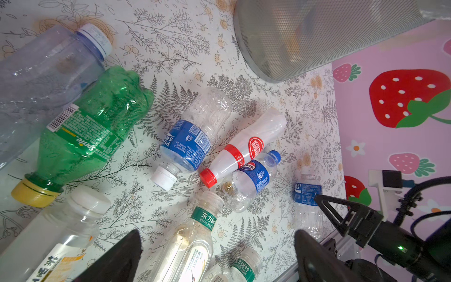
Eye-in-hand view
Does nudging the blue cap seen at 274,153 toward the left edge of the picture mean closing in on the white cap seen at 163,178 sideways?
yes
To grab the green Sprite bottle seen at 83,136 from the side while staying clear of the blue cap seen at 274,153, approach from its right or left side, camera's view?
left
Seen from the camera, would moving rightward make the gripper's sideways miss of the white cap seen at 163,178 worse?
yes
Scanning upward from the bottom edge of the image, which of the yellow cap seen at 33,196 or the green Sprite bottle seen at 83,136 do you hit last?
the green Sprite bottle
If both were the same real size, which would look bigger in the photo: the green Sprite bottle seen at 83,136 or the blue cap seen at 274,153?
the green Sprite bottle
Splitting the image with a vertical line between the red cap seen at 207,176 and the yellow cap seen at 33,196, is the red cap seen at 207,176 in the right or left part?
right
